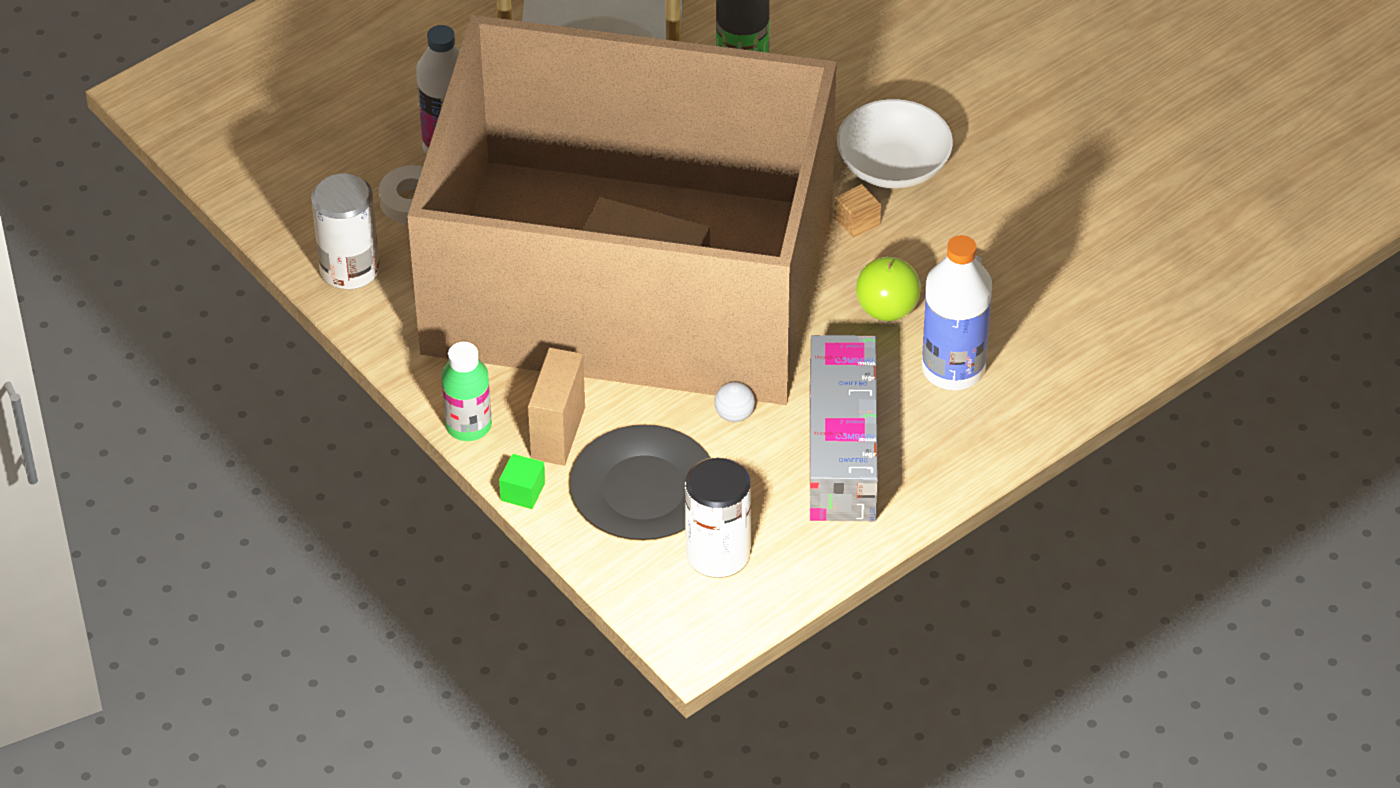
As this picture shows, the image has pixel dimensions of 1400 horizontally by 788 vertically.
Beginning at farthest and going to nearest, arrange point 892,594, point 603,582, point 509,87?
point 892,594, point 509,87, point 603,582

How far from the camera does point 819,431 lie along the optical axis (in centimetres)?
408.6

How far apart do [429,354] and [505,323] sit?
0.11 meters

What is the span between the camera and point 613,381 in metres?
4.22

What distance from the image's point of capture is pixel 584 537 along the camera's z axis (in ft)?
13.41

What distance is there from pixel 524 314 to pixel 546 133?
0.29m

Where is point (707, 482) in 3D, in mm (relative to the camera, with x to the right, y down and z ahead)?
(8, 89, 3978)

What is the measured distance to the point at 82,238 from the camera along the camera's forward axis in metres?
5.27

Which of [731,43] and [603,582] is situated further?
[731,43]

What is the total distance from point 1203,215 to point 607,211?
660 millimetres

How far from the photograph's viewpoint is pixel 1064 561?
4909 mm

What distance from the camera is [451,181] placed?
4230mm

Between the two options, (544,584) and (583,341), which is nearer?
(583,341)

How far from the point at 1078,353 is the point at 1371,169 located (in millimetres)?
437

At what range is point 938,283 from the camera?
13.505ft

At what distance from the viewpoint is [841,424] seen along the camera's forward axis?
13.424ft

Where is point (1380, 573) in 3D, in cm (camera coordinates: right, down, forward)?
(84.3, 22.2, 489.4)
